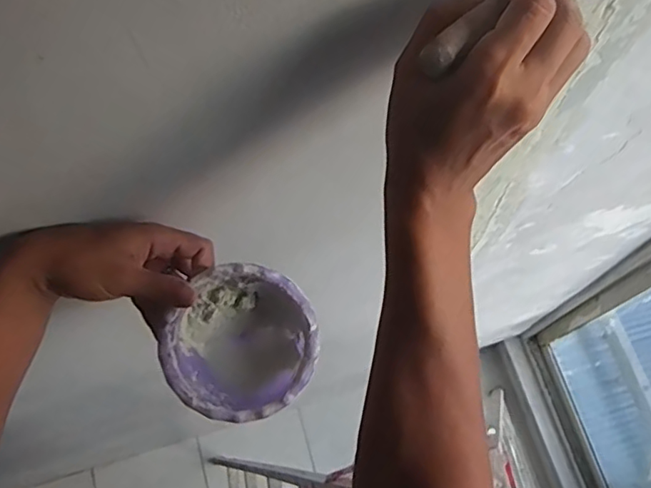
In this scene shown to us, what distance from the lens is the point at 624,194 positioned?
887 mm

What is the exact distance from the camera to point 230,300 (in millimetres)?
498

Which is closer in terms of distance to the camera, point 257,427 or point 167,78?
point 167,78

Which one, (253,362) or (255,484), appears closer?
(253,362)

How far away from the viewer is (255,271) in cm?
47.1

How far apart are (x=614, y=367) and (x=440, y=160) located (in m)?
1.696

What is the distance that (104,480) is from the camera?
2063 millimetres

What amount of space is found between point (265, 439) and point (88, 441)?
0.763 metres

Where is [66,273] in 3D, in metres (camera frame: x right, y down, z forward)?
(-0.194, 0.022, 0.434)

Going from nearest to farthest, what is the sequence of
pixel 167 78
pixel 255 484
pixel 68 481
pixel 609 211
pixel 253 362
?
1. pixel 167 78
2. pixel 253 362
3. pixel 609 211
4. pixel 255 484
5. pixel 68 481

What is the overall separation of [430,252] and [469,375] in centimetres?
7.9

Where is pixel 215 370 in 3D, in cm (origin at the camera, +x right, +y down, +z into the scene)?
(-10.0, 11.6, 52.2)

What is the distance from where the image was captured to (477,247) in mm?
860

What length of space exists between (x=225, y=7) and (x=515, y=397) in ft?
7.036

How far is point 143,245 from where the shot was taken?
455 mm

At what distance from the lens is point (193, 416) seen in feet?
6.949

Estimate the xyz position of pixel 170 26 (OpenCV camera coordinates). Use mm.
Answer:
(-80, -113, 298)

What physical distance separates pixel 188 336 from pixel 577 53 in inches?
14.73

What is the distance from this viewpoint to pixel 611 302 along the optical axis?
1580mm

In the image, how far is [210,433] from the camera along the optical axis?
2.159 meters

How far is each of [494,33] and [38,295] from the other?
37.1cm

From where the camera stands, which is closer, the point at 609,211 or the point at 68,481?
the point at 609,211

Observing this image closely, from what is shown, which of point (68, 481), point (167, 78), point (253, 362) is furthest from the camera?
point (68, 481)
